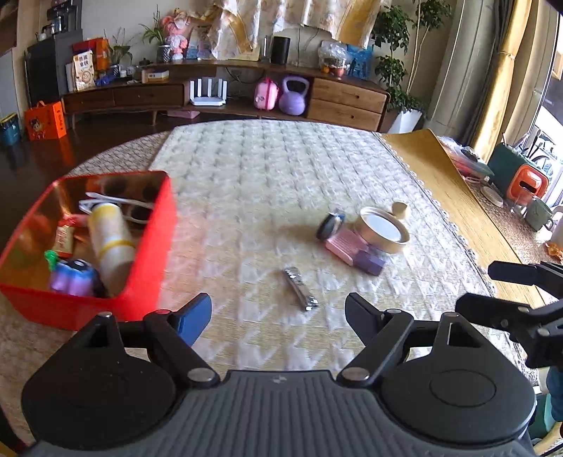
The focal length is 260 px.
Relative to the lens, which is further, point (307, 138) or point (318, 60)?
point (318, 60)

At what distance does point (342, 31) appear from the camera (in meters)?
1.353

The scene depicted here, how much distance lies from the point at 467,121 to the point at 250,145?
174.9cm

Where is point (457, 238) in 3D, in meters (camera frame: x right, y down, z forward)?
(0.303, 0.007, 0.372)

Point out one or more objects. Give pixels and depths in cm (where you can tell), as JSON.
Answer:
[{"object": "round gold tin", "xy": [382, 230], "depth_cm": 31.8}, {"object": "red tin box", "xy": [141, 292], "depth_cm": 19.1}, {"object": "cream quilted cloth", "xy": [264, 183], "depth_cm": 40.4}, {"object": "white-and-yellow bottle", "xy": [111, 243], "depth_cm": 20.9}, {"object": "orange appliance", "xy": [526, 183]}, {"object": "dark-capped jar", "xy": [331, 225], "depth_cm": 30.5}]

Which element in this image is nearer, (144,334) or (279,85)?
(144,334)

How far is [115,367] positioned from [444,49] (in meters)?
2.194

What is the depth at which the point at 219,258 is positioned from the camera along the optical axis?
28.3 centimetres

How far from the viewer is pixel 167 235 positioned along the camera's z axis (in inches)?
10.77

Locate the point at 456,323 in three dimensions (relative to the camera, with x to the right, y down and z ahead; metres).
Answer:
(0.065, 0.033, 0.077)

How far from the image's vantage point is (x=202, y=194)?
14.27 inches

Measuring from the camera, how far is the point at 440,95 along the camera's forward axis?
1409 mm

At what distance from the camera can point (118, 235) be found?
22.0cm

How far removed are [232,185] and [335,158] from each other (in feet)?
0.751

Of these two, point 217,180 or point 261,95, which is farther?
point 261,95

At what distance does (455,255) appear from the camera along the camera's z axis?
343 mm

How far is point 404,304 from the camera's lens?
268 mm

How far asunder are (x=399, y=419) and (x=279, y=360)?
0.611 ft
